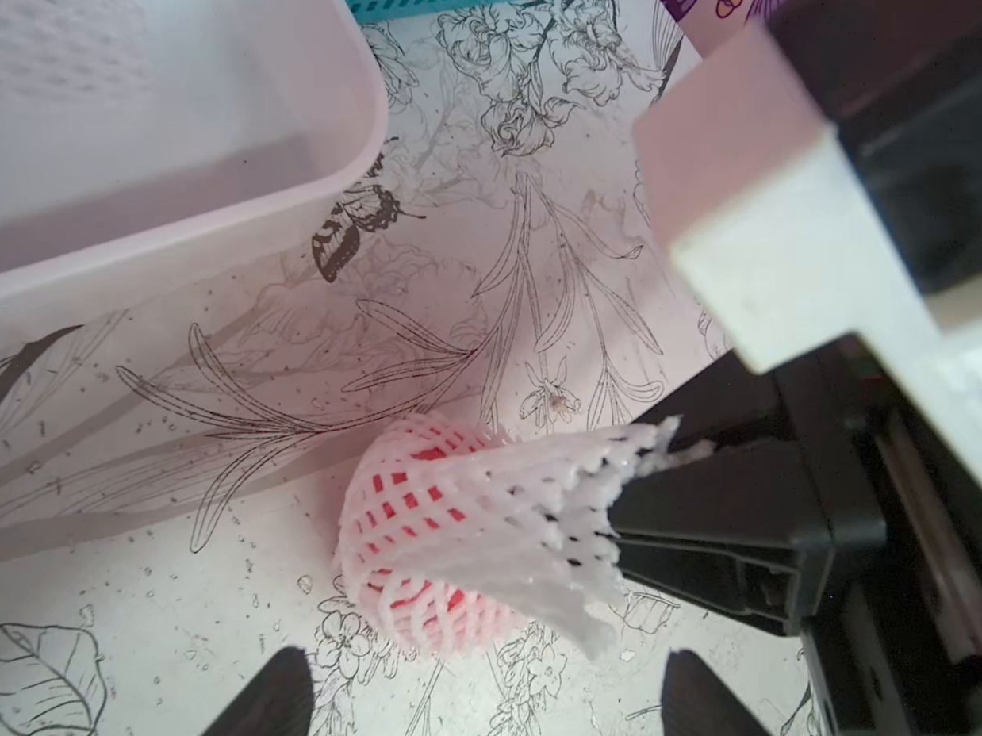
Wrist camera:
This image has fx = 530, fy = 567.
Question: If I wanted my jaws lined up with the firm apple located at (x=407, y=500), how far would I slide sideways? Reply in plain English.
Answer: Lining my fingers up with the firm apple located at (x=407, y=500) takes a sideways move of 1.0 in left.

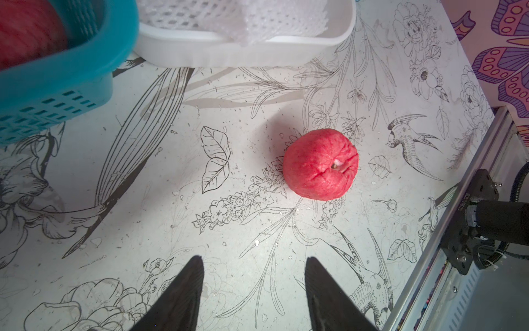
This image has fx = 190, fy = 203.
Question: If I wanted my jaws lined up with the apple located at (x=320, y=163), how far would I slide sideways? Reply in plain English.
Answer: Lining my fingers up with the apple located at (x=320, y=163) takes a sideways move of 2.3 in right.

